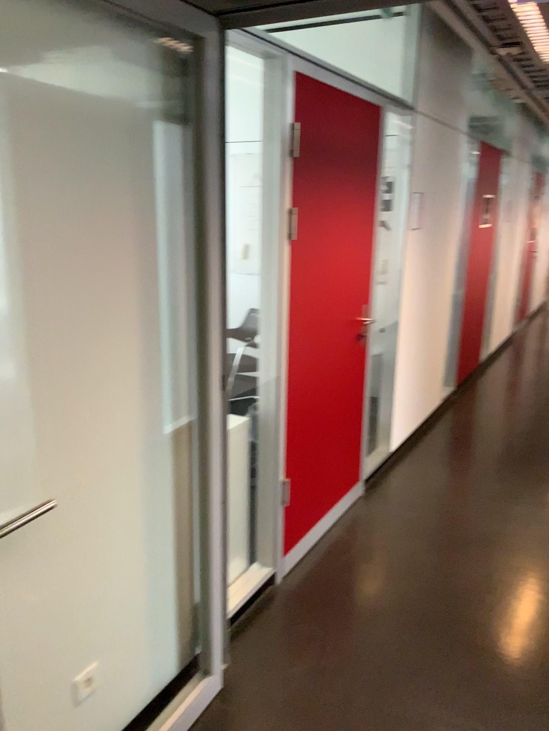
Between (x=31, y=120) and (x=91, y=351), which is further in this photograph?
(x=91, y=351)

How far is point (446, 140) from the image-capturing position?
4.48 metres

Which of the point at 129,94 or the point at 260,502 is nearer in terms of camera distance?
the point at 129,94

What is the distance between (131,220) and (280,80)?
3.13 feet

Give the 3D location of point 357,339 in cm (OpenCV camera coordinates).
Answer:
(45, -9, 327)

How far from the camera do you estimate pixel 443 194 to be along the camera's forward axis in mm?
4477

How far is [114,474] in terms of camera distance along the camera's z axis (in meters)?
1.69

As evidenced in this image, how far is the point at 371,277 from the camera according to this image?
353cm

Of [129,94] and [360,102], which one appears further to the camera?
[360,102]

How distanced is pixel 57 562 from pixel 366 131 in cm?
237

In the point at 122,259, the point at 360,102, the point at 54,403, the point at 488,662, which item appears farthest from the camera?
the point at 360,102

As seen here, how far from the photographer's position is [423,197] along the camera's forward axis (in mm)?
3887

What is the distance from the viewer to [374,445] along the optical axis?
3.63 m

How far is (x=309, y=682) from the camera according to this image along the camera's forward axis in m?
2.13

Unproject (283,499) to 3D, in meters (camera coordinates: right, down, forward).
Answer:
(0.04, 0.62, 2.67)

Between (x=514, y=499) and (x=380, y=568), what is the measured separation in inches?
42.9

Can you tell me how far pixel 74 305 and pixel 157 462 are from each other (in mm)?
578

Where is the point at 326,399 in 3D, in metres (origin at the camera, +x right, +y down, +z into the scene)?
(0.25, 0.20, 2.93)

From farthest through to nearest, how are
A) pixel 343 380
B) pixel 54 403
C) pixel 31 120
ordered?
pixel 343 380 → pixel 54 403 → pixel 31 120

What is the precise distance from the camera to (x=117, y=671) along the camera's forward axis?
1.83m

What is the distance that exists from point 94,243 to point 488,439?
355cm

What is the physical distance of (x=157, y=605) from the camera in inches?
76.5

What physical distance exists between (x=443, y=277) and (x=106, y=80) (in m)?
3.50
